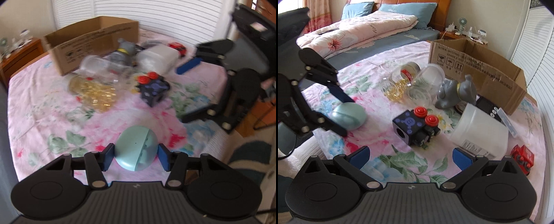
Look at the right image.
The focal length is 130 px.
- the spot at pixel column 469, row 62 camera distance: 24.2 cm
- the folded quilt at column 361, row 29 distance to camera: 60.4 cm
- the spot at pixel column 408, row 113 to the flowered sheet at column 409, row 165 dist: 7.2 cm
- spatial distance the folded quilt at column 361, row 29 to the white plastic tub at column 480, row 133: 82.2 cm
